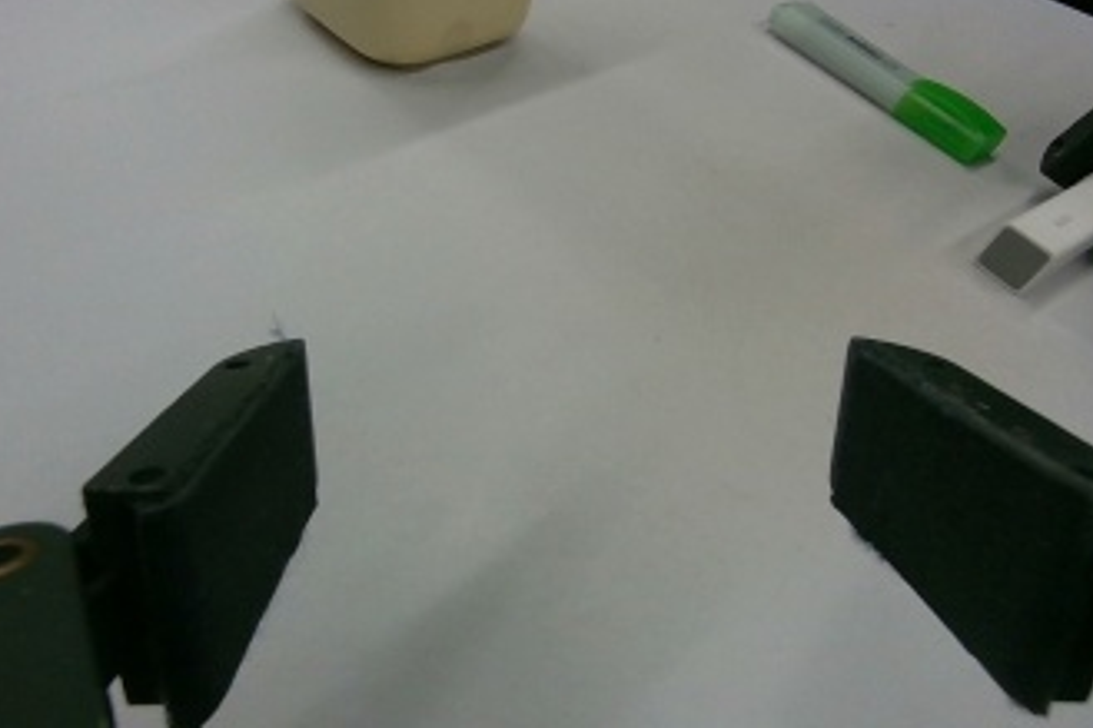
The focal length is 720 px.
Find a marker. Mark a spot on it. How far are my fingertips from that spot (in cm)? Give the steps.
Where the fingertips would meet: at (579, 377), depth: about 11.4 cm
Marker: at (925, 104), depth: about 30.7 cm
Ahead = object depth - fingertip depth = 30.7 - 11.4 = 19.3 cm
Right of the fingertips: about 16.5 cm
Down from the fingertips: about -10.4 cm
Total distance = sqrt(ahead^2 + right^2 + down^2) = sqrt(19.3^2 + 16.5^2 + (-10.4)^2) = 27.4 cm
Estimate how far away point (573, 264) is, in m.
0.222
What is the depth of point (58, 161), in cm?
21.6
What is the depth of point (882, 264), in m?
0.248
